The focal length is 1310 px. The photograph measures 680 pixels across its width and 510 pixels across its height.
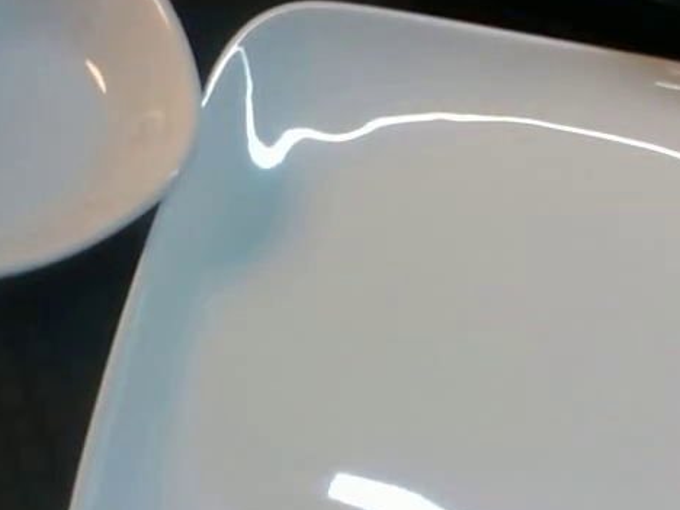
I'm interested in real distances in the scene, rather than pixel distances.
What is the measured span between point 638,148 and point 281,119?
0.11 meters

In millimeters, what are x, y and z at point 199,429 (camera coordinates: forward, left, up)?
(378, 41, -51)

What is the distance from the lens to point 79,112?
0.42m

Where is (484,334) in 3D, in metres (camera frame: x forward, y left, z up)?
(0.394, -0.043, -0.024)

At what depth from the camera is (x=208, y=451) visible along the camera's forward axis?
376 mm

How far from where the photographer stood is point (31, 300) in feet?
1.31

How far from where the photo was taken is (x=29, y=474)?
1.232 ft

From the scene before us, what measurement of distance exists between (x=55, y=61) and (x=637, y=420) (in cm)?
21.5

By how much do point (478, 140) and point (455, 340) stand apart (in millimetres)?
68

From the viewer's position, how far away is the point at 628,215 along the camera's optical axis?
412 millimetres

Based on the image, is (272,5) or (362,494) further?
(272,5)

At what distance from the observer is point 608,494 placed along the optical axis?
375mm

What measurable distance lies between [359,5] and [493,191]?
3.15 inches

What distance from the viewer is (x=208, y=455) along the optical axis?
0.38 metres

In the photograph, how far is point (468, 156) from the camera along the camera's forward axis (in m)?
0.42

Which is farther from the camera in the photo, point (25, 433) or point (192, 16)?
point (192, 16)

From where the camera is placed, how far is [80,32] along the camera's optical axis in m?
0.43

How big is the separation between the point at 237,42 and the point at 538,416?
14.7cm

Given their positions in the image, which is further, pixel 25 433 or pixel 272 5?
pixel 272 5

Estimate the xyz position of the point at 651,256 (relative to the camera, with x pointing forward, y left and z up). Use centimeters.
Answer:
(40.6, -9.3, -0.1)

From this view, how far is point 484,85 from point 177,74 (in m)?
0.10
